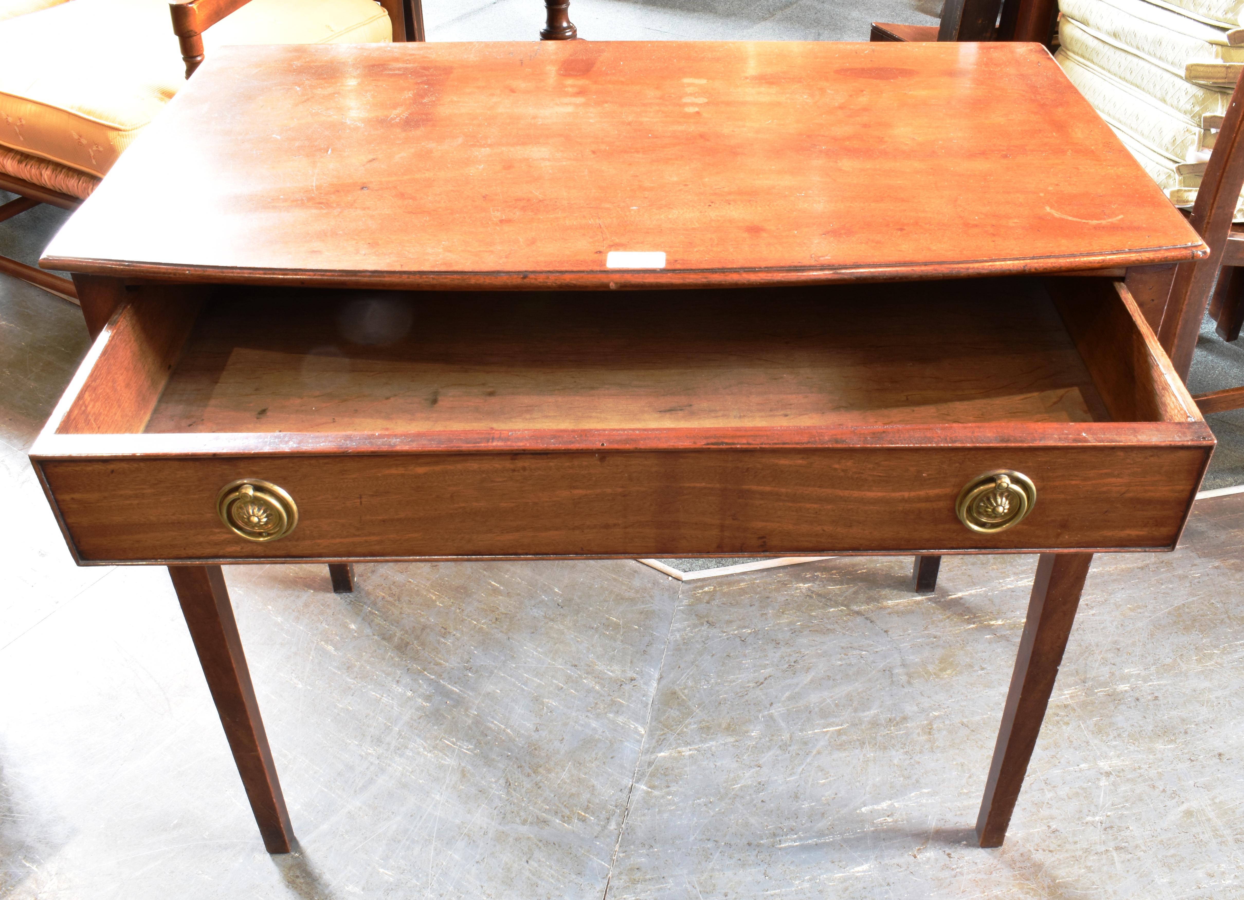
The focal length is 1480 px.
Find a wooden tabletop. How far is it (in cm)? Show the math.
Pixel: (626, 172)
Opposite edges: (103, 181), (1140, 172)
Size in the image = √((1140 − 103)² + (181 − 172)²) = 1037 px
Actual size ≈ 79.0 cm
Depth = focal length × actual size / size in the image = 1480 × 79.0 / 1037 = 112.7 cm
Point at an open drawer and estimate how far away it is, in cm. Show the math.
Pixel: (623, 426)
Opposite edges: (49, 426), (1198, 417)
Size in the image = √((1198 − 49)² + (426 − 417)²) = 1149 px
Actual size ≈ 78.9 cm
Depth = focal length × actual size / size in the image = 1480 × 78.9 / 1149 = 101.6 cm
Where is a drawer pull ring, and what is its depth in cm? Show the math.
Pixel: (256, 509)
Opposite edges: (217, 497), (297, 522)
Size in the image = √((297 − 217)² + (522 − 497)²) = 84 px
Actual size ≈ 5.6 cm
Depth = focal length × actual size / size in the image = 1480 × 5.6 / 84 = 98.7 cm
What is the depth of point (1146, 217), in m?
1.052
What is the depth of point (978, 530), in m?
0.993
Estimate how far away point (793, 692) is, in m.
1.484
